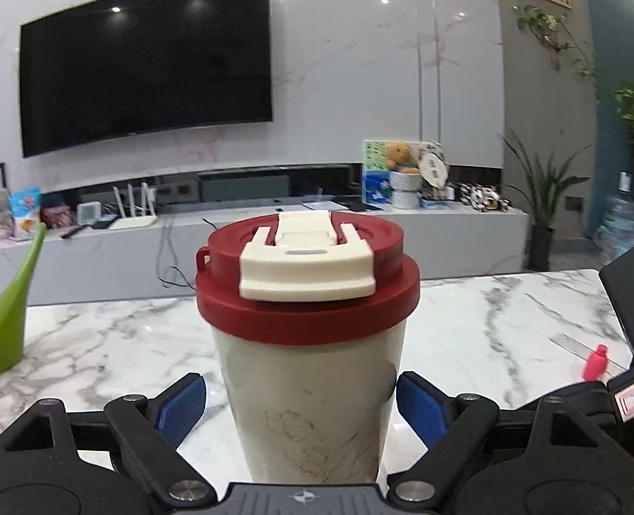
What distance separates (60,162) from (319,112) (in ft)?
3.99

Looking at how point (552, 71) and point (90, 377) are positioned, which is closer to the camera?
point (90, 377)

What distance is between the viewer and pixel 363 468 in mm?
134

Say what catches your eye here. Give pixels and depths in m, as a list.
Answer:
- marble table (498, 324): 0.447 m
- cream cup (309, 396): 0.113 m

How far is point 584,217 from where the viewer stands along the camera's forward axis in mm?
1967

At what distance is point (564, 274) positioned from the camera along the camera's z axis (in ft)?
2.01

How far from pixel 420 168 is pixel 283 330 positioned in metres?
1.67

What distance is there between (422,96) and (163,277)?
1.39 m

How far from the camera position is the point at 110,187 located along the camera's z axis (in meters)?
1.55

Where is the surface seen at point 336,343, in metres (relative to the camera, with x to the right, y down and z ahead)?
(0.006, 0.025, 0.109)

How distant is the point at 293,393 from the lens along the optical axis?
11.3 cm

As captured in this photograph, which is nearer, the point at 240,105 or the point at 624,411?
the point at 624,411

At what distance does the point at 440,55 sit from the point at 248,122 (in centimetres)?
96.0

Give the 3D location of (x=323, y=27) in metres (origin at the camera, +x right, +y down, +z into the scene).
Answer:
(0.038, -1.020, 1.486)

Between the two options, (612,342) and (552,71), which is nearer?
(612,342)

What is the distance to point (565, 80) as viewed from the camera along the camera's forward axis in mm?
1686

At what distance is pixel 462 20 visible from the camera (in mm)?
1539

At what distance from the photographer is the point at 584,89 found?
1.71m
